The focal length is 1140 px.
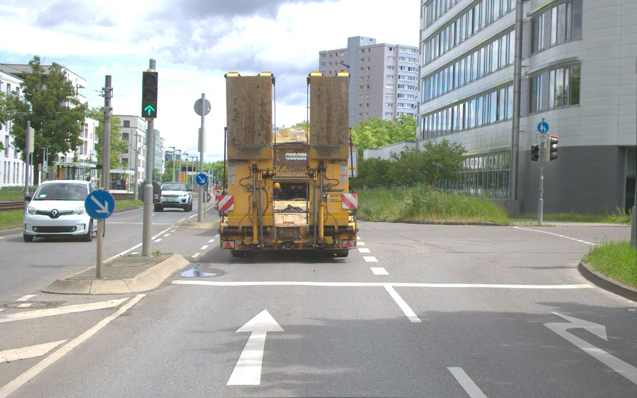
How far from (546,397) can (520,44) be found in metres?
62.5

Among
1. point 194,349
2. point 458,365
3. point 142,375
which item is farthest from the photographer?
point 194,349

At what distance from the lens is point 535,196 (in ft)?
210

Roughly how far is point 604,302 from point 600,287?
6.68 ft

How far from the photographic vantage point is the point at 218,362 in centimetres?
964

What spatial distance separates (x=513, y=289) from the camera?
1641cm

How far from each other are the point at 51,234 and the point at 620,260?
1528 cm

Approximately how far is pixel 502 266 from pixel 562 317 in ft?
25.2

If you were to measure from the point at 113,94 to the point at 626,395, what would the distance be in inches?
2616

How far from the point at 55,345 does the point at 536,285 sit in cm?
871

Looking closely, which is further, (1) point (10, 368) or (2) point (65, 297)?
(2) point (65, 297)

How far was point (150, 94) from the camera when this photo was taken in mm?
19809

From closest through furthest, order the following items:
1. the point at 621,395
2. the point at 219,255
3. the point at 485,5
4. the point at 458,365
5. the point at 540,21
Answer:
the point at 621,395, the point at 458,365, the point at 219,255, the point at 540,21, the point at 485,5

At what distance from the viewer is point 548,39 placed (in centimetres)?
6203

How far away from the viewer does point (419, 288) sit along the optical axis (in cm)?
1647

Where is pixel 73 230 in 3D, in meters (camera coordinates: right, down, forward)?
(-6.02, 0.86, 28.23)

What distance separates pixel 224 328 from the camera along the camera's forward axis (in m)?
11.9

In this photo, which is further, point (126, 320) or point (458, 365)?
point (126, 320)

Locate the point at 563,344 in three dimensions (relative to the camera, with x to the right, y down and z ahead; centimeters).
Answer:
(238, 143, 1095)

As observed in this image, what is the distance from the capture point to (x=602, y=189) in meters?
54.7

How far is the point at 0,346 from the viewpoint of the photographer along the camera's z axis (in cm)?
1050

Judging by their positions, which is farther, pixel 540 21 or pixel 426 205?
pixel 540 21

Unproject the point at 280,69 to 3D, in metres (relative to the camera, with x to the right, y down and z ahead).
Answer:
(-0.66, -2.25, 20.52)
